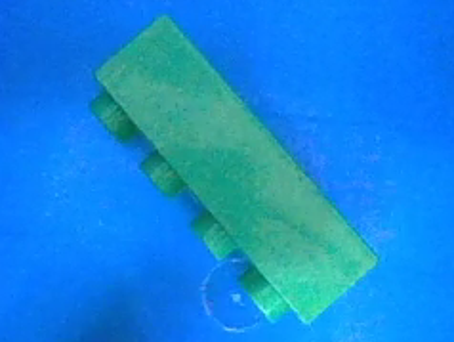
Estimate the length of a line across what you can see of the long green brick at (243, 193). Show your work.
Actual size ~ 6.3 cm
Edges: (123, 50), (334, 301)
Apparent size = sqrt((334 - 123)**2 + (301 - 50)**2) = 328 px
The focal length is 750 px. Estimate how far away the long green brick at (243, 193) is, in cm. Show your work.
Depth = focal length * actual size / apparent size = 750 * 6.3 / 328 = 14.4 cm
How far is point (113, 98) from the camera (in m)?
0.146
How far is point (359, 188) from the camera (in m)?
0.173
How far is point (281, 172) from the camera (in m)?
0.143
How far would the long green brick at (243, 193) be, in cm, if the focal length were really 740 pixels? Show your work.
Depth = focal length * actual size / apparent size = 740 * 6.3 / 328 = 14.2 cm
